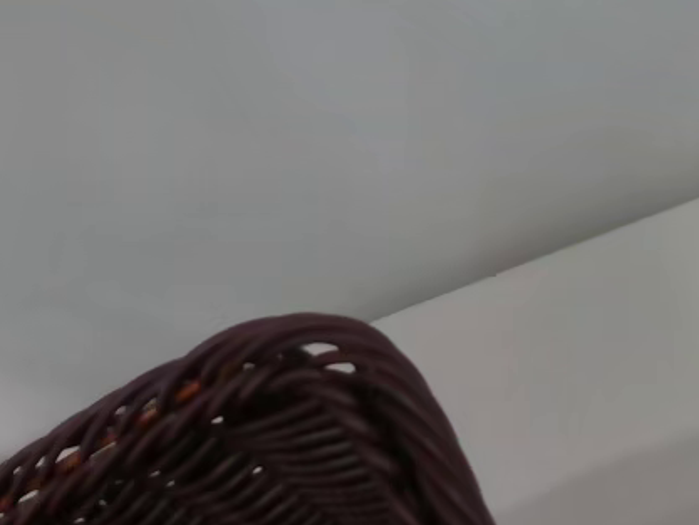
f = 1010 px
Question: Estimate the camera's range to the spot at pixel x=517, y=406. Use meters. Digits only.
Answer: 0.41

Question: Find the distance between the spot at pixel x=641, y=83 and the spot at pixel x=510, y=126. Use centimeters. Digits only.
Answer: 5

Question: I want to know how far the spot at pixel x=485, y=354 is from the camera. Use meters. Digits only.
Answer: 0.44

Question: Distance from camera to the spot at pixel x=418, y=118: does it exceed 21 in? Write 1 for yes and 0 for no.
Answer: 0

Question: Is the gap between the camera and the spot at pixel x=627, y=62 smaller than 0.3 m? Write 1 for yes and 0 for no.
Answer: 0

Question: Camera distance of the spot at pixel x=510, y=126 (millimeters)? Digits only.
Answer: 406

